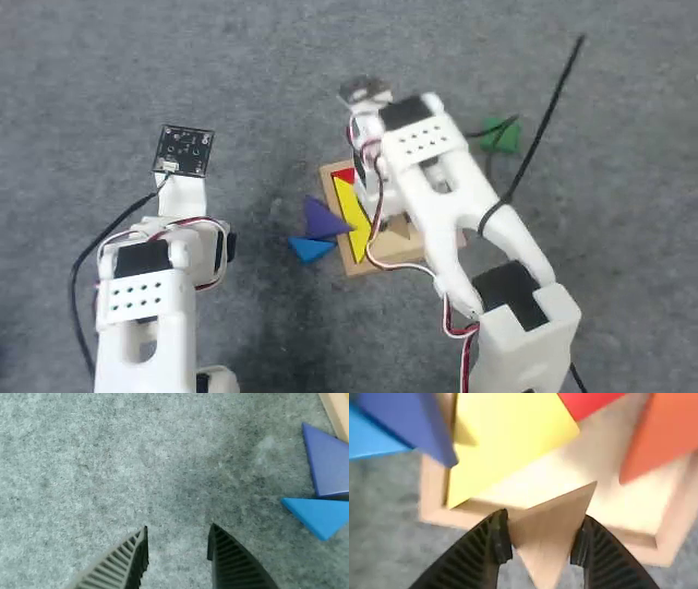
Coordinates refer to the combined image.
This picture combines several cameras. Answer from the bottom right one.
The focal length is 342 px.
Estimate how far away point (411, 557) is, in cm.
19.1
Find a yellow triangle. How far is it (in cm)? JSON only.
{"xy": [503, 418], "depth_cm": 13.8}
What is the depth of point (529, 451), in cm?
14.4
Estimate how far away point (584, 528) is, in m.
0.114
